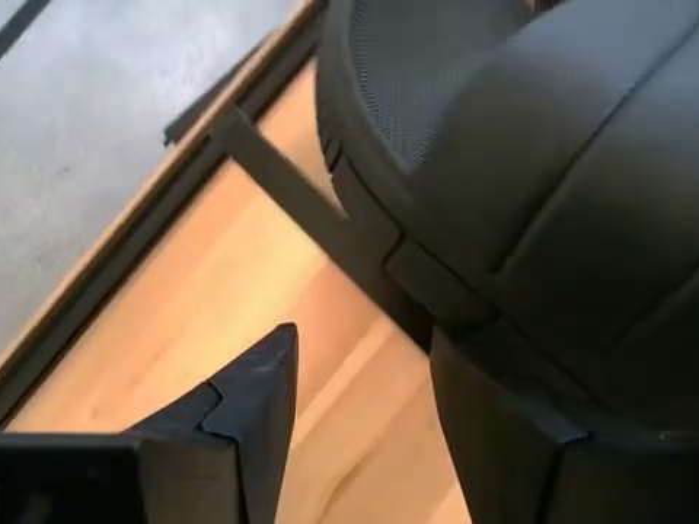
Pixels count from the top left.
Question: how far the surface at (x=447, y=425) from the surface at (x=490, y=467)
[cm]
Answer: Around 1.9 cm.

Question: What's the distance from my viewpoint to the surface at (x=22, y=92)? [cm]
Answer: Around 135.4 cm.

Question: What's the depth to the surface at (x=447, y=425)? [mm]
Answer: Around 97 mm.

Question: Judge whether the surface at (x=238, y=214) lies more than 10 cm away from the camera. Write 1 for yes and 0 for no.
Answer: 1

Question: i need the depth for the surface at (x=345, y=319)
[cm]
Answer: Around 29.5 cm.

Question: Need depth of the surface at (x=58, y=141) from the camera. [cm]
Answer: Around 131.5 cm.

